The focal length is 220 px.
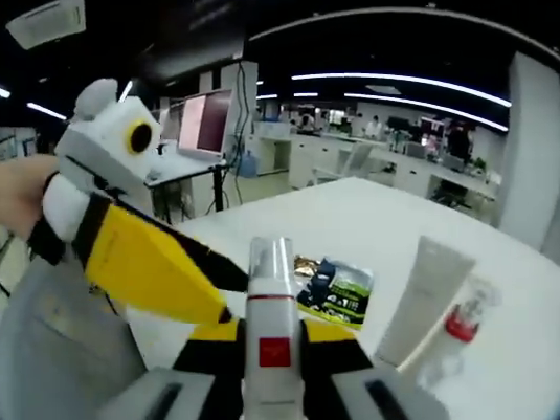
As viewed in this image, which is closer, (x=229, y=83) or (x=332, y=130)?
(x=229, y=83)

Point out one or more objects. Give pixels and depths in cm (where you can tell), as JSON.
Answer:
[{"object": "tall white tube", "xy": [426, 296], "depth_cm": 15.6}, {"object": "red band", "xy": [462, 324]}]

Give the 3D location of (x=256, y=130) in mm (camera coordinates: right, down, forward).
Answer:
(-396, -1395, 3652)

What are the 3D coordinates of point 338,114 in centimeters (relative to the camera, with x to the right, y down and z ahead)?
(148.8, -243.2, 507.6)

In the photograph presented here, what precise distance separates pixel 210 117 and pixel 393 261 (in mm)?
688

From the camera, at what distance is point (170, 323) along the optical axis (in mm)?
263

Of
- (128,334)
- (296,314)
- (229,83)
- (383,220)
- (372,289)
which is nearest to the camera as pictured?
(296,314)

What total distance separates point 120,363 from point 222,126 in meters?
0.649

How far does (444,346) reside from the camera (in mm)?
131

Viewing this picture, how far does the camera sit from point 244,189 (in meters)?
3.197

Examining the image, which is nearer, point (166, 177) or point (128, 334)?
point (128, 334)

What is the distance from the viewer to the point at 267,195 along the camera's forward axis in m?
2.987

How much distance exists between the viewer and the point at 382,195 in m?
0.908

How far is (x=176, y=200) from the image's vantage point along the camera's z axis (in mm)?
2104

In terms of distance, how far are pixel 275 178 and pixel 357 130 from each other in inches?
119.34

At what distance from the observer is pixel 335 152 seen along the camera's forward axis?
255.8cm

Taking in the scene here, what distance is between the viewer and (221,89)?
627mm

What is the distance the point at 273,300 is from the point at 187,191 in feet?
7.055
